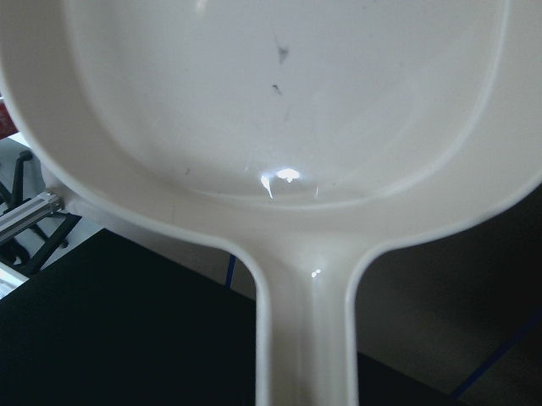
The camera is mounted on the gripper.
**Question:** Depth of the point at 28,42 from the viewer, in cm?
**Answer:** 15.0

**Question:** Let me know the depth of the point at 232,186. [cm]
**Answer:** 17.0

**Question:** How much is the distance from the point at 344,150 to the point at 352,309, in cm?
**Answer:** 7.7

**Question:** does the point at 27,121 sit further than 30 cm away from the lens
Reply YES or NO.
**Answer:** NO

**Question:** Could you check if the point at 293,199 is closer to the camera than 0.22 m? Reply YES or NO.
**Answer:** YES

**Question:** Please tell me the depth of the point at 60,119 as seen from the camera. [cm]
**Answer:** 14.8

